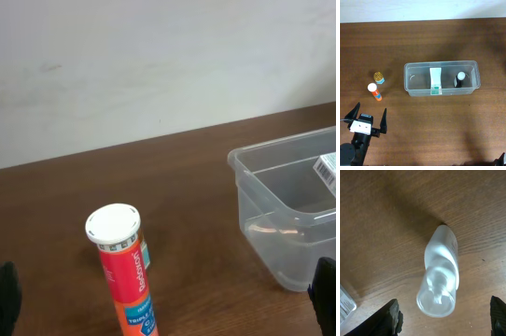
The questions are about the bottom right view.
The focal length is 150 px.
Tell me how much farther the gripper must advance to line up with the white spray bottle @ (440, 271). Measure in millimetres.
41
